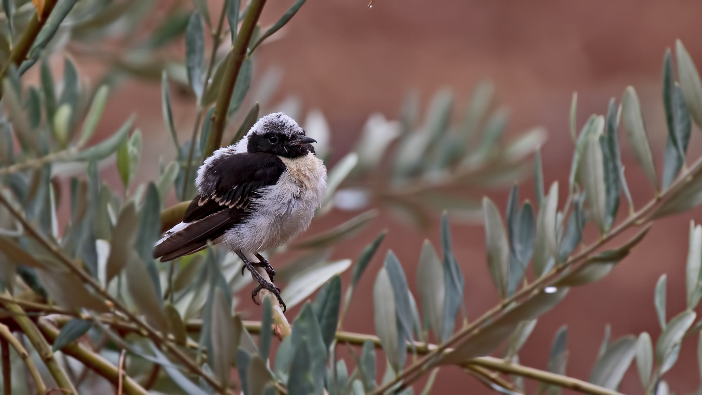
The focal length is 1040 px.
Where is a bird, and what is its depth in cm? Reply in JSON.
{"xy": [252, 197], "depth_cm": 69.6}
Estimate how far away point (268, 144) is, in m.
0.745
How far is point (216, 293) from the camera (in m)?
0.473
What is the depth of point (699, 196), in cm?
49.9
